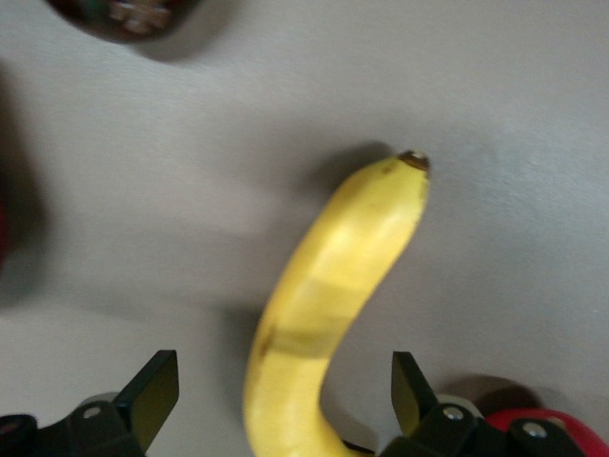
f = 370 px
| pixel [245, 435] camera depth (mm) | 220 |
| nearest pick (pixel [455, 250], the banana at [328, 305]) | banana at [328, 305] |
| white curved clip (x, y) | white curved clip not visible |
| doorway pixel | not in view |
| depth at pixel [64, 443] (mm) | 99 |
